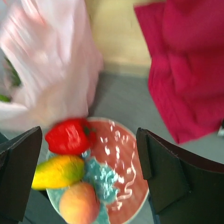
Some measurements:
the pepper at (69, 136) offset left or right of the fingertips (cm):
left 4.0
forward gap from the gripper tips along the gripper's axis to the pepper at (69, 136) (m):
0.098
